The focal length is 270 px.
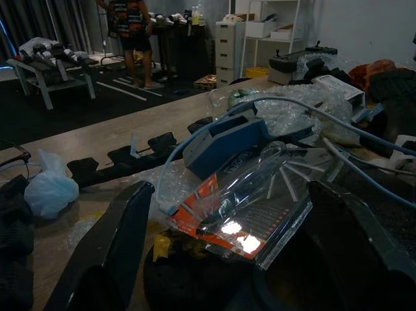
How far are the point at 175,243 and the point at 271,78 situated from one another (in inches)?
29.40

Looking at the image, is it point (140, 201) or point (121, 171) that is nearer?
point (140, 201)

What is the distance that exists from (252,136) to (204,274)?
14.7 centimetres

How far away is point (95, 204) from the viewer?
318mm

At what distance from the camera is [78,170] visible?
349mm

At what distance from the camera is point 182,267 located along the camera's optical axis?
0.207 m

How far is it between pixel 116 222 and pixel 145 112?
22.59 inches

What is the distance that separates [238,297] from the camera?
20.5cm

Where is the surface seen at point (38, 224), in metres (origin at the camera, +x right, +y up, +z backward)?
(-0.191, -0.082, -0.293)

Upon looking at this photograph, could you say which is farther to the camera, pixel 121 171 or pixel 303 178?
pixel 121 171

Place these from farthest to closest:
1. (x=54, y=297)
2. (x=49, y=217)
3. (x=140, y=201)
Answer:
(x=49, y=217) > (x=140, y=201) > (x=54, y=297)

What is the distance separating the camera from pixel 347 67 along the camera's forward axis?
683 millimetres

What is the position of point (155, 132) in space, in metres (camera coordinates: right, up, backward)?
(-0.109, 0.040, -0.527)

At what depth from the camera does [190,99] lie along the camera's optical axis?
0.713m

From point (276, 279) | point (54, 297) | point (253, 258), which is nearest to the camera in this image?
point (54, 297)

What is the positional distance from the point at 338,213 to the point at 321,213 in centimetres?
1.1

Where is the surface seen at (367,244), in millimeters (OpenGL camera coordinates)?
(42, -25, -70)

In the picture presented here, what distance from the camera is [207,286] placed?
195 mm

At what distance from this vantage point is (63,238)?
0.271m

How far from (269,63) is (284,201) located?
2.320ft

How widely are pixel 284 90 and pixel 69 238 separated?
0.420 meters

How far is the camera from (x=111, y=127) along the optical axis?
0.547 meters
